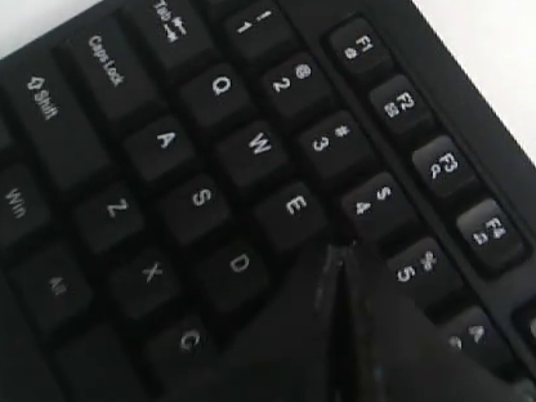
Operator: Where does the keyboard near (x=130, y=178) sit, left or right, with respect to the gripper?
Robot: That's left.
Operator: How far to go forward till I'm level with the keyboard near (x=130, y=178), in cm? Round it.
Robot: About 5 centimeters.
